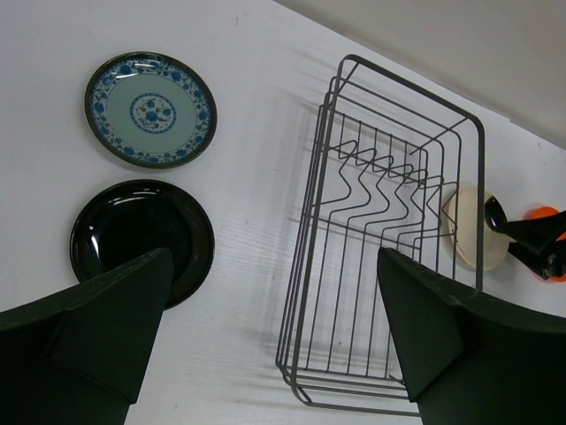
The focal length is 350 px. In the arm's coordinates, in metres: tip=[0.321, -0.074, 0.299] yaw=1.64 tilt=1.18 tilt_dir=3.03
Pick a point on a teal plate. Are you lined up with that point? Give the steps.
Teal plate: pixel (150, 108)
Where the gripper would land if lowered straight down: (184, 288)
Gap right in the image ≈ -0.057 m
Gap up in the image ≈ 0.216 m
Image right, in the arm's axes = (cos(yaw), sin(yaw)) = (cos(1.64), sin(1.64)) = (-0.069, 0.998)
Image up, in the arm's axes = (-sin(yaw), cos(yaw)) = (-0.998, -0.069)
Move = gap right × image right + gap up × image up = -0.057 × (-0.069, 0.998) + 0.216 × (-0.998, -0.069) = (-0.212, -0.072) m
New position = tip + move = (0.321, -0.074) + (-0.212, -0.072) = (0.109, -0.146) m
Distance to move = √((-0.212)² + (-0.072)²) = 0.224 m
Lined up (within 0.02 m)? 0.224 ≥ 0.02, so no
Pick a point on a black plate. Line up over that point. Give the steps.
Black plate: pixel (136, 217)
Where the gripper would land if lowered straight down: (184, 288)
Gap right in the image ≈ -0.059 m
Gap up in the image ≈ 0.078 m
Image right, in the arm's axes = (cos(yaw), sin(yaw)) = (cos(1.64), sin(1.64)) = (-0.069, 0.998)
Image up, in the arm's axes = (-sin(yaw), cos(yaw)) = (-0.998, -0.069)
Move = gap right × image right + gap up × image up = -0.059 × (-0.069, 0.998) + 0.078 × (-0.998, -0.069) = (-0.074, -0.064) m
New position = tip + move = (0.321, -0.074) + (-0.074, -0.064) = (0.247, -0.138) m
Distance to move = √((-0.074)² + (-0.064)²) = 0.098 m
Lined up before the move (within 0.02 m)? 0.098 ≥ 0.02, so no
